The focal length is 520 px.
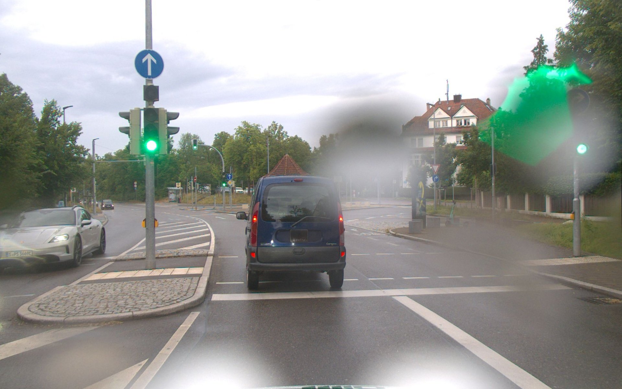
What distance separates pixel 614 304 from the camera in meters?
7.38

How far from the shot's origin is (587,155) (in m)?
35.9

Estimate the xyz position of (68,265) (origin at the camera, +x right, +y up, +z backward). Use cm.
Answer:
(-597, -170, -1259)

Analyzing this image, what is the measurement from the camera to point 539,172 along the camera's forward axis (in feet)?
121

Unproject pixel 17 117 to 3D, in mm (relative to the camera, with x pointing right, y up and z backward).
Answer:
(-13355, 3153, -23383)

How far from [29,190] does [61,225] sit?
2136 centimetres

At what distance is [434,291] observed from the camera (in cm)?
841

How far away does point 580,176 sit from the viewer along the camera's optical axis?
33.9 meters

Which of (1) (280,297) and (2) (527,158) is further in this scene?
(2) (527,158)

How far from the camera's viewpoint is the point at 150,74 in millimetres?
10822

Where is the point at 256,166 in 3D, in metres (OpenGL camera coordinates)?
(-8.89, 3.53, -78.10)

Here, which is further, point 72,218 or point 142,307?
point 72,218

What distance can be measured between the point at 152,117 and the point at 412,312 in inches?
259

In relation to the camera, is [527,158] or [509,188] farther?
[509,188]

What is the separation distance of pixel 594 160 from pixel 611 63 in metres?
26.1

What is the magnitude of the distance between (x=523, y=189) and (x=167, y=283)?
36.2 m

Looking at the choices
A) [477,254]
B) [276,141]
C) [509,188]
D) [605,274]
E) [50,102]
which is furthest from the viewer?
[276,141]

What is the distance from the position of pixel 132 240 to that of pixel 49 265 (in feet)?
28.0

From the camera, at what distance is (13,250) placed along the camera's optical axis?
1151cm

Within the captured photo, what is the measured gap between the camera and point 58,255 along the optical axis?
1190cm

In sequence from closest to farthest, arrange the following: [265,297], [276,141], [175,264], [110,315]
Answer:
[110,315]
[265,297]
[175,264]
[276,141]

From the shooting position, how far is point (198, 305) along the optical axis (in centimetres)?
724

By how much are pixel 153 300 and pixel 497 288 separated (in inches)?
217
